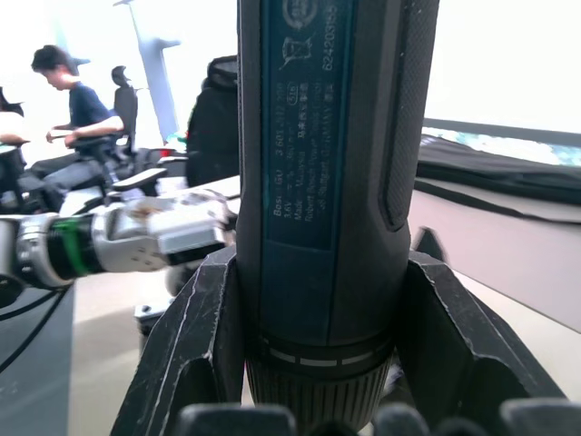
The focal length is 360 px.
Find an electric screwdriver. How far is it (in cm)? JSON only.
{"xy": [338, 68], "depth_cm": 5.7}
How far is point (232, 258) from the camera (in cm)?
8.1
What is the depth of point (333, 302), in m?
0.068
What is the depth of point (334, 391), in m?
0.076
